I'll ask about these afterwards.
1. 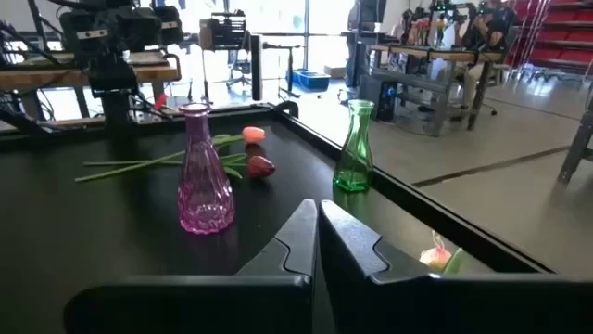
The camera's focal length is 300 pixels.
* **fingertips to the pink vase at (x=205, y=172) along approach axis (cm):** 20.9
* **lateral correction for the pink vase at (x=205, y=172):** left
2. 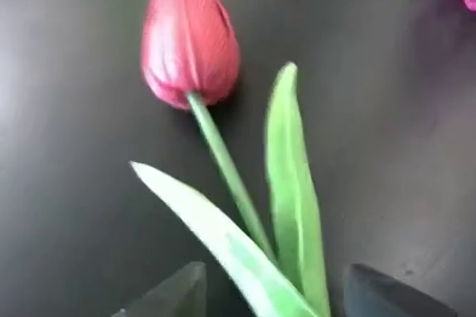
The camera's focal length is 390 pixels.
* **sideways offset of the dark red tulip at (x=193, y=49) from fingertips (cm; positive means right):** -2.6
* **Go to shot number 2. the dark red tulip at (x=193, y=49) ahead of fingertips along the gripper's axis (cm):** 4.0
